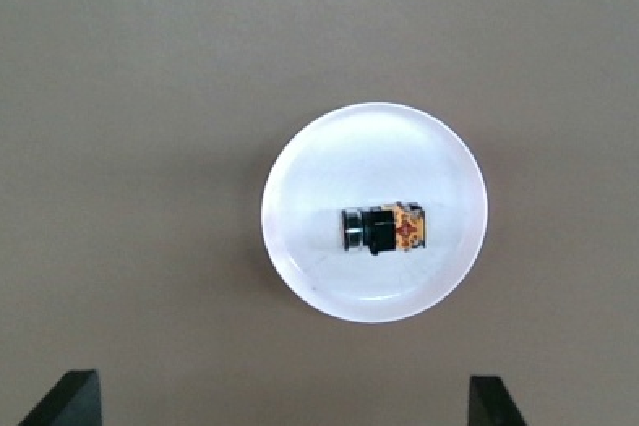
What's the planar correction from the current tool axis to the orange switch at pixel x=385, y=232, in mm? right by 56 millimetres / down by 34 millimetres
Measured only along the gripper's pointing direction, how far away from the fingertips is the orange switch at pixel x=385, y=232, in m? ~0.333 metres
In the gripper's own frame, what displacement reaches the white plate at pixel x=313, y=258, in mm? left by 1 millimetre / down by 62 millimetres / forward by 357 millimetres
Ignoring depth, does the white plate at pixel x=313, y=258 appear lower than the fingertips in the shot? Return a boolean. false
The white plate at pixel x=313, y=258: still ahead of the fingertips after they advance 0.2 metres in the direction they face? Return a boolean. true
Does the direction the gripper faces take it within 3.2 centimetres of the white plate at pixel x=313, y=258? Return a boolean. false
